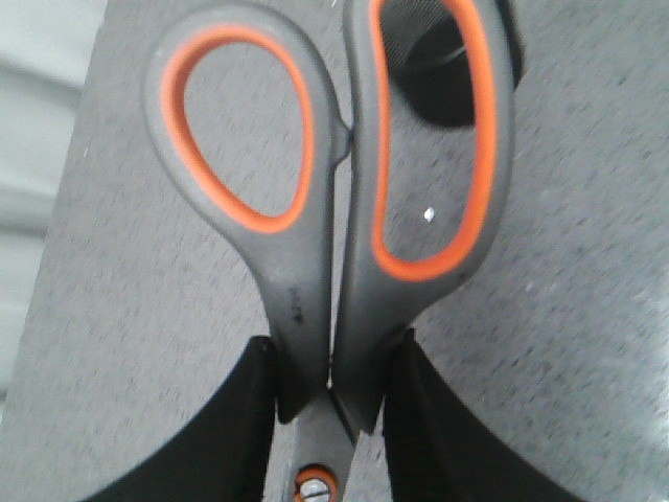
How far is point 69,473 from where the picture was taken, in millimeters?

451

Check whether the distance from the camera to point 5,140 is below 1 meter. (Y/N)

Y

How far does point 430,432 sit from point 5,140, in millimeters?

518

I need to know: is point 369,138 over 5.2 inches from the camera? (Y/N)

N

